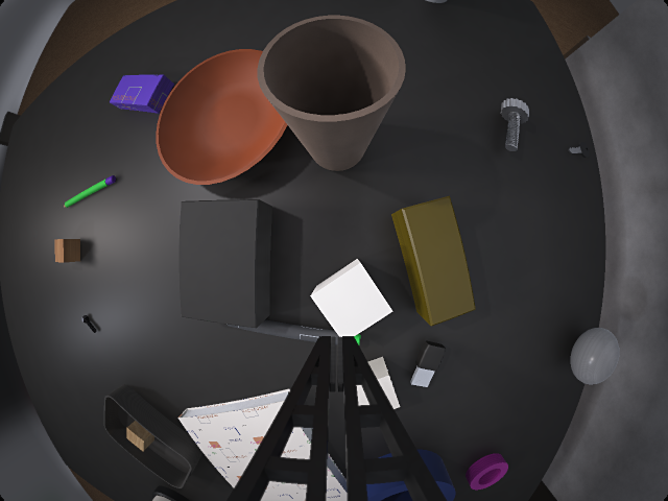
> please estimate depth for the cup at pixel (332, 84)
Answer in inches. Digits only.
5.7
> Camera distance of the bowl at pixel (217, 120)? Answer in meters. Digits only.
0.198
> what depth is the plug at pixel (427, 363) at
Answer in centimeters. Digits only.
19.1
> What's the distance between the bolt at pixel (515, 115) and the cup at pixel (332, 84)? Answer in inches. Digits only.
6.7
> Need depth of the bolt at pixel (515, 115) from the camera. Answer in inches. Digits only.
6.8
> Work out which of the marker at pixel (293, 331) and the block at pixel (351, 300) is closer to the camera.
block
